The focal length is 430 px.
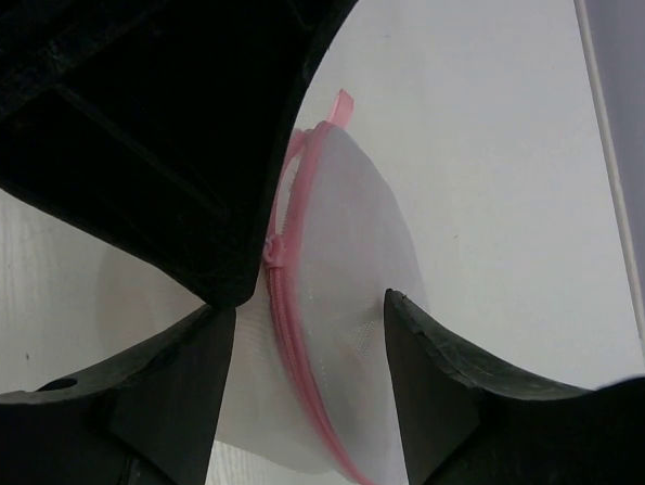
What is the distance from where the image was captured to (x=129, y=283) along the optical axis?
275 mm

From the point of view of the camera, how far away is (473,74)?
397mm

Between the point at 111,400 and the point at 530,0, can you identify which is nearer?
the point at 111,400

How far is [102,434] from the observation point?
0.061 m

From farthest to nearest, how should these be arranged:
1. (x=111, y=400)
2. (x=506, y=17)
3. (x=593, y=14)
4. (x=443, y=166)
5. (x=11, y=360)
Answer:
(x=593, y=14), (x=506, y=17), (x=443, y=166), (x=11, y=360), (x=111, y=400)

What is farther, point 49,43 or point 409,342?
point 409,342

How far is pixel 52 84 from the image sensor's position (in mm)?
71

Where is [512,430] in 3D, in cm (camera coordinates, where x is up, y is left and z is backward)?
(-2.2, -2.2, -4.9)

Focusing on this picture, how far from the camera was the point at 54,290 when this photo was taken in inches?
10.25

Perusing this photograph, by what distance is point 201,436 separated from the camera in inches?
4.17

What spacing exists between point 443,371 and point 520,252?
13.62 inches

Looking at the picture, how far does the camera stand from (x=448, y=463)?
7.4cm

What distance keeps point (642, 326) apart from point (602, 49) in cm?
29.7

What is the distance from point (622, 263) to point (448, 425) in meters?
0.455

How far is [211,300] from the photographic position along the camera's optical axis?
128 mm

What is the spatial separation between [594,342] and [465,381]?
1.347ft

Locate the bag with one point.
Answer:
(349, 308)

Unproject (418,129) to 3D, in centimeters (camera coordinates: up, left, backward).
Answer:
(9.7, -8.3, -36.8)
